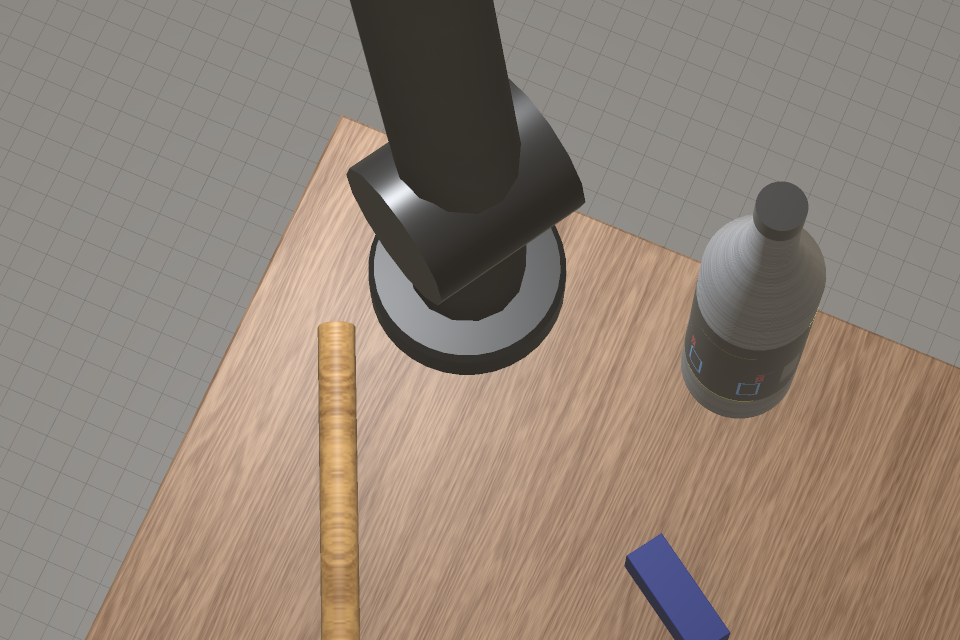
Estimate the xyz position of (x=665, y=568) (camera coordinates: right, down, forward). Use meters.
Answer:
(0.119, 0.159, 1.834)

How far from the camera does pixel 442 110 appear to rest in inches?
62.99

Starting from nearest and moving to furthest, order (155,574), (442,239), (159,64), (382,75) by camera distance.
1. (382,75)
2. (442,239)
3. (155,574)
4. (159,64)

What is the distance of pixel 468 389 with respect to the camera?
1.90 meters

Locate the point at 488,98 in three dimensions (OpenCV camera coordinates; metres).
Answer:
(0.005, -0.125, 1.615)

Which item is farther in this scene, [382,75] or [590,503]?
[590,503]

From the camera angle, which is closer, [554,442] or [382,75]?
[382,75]

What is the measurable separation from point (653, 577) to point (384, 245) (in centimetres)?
27.5

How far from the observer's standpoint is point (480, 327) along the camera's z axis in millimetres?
1880

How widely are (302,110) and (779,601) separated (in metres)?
0.99

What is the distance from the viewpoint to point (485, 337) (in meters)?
1.88

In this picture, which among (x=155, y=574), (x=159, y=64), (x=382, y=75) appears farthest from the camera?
(x=159, y=64)

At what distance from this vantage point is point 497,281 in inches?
71.75

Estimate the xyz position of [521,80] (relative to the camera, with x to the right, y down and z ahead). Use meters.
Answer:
(0.039, -0.226, 2.709)

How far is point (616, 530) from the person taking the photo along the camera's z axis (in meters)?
1.87

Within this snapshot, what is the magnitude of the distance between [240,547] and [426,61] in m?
0.45

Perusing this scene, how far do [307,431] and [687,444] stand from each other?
9.88 inches

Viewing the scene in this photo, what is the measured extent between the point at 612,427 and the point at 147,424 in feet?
2.66

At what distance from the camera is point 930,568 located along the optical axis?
6.118 ft

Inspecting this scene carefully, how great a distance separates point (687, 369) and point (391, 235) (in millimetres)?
245

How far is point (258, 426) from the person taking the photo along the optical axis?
189.6 centimetres

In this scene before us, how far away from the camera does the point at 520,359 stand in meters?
1.90
